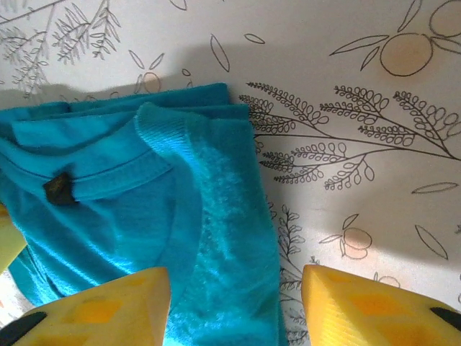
To line up with the small dark tag, the gripper must shift left.
Measured from the camera, the small dark tag is 131 mm away.
In the gripper frame, the vertical correction needed to align with the small dark tag is 10 mm up.
